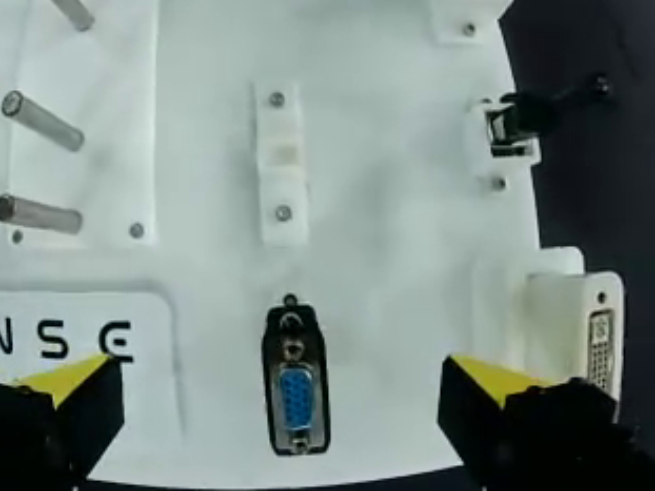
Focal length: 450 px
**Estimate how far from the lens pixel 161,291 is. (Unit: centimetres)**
Around 14.6 cm.

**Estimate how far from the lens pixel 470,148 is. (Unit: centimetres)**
Around 15.0 cm.

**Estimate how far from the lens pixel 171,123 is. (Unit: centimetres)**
Around 14.9 cm.

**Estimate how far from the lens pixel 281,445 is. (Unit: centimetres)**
Around 10.4 cm.

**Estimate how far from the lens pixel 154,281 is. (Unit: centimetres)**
Around 14.6 cm.

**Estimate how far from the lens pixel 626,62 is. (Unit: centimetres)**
Around 17.5 cm.

